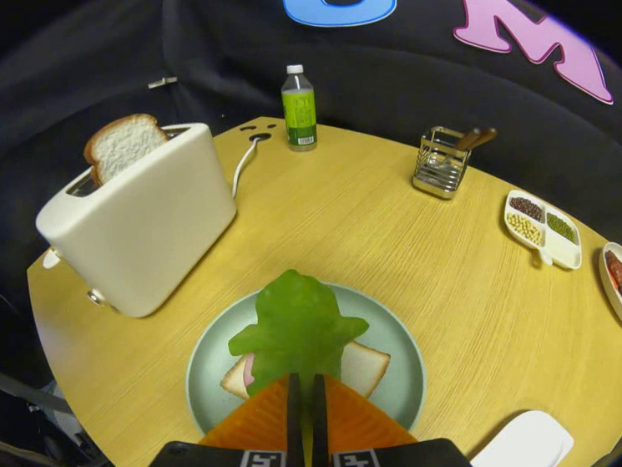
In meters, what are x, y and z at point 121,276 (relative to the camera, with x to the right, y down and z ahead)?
(-0.186, 0.041, 0.220)

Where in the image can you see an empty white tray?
(524, 452)

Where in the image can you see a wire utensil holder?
(443, 164)

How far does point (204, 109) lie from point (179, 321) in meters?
0.904

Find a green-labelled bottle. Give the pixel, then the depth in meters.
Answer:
[299,109], 0.471 meters

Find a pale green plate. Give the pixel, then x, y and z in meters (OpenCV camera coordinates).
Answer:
(404, 352), at (0.082, 0.115, 0.206)

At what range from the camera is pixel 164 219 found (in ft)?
0.825

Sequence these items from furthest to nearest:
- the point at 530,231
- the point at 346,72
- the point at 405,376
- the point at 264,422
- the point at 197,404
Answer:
the point at 346,72 → the point at 530,231 → the point at 405,376 → the point at 197,404 → the point at 264,422

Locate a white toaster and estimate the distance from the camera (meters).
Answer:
[140,218], 0.223 meters

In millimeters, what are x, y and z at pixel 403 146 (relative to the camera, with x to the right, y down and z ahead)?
(200, -224, 552)

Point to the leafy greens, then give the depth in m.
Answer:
[299, 327], 0.158 m

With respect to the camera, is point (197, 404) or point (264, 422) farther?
point (197, 404)

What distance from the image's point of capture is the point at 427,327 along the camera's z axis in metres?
0.241

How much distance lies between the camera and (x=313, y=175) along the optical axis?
468 mm

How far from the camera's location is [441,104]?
18.55 inches

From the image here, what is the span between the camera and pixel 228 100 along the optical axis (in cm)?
80.1

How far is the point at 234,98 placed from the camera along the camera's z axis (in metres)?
0.786

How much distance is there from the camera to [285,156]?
1.756 ft

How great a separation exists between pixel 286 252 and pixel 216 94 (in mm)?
797

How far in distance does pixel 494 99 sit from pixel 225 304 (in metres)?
0.615

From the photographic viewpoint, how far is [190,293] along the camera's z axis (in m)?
0.293

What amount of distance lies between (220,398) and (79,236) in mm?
198

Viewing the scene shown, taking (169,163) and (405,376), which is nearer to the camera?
(405,376)
